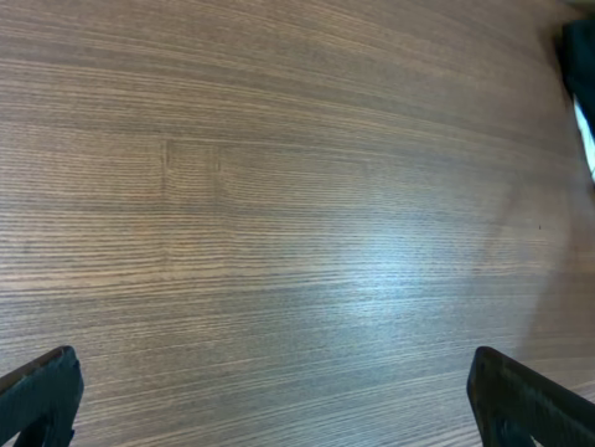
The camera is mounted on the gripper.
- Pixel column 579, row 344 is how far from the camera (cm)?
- approximately 45 cm
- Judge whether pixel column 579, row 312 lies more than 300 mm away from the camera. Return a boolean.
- true
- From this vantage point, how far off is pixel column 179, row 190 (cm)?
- approximately 26 cm
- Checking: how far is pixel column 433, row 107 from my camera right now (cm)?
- approximately 41 cm
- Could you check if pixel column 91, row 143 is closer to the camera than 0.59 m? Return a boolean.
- true
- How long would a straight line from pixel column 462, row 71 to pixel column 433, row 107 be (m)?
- approximately 0.08 m
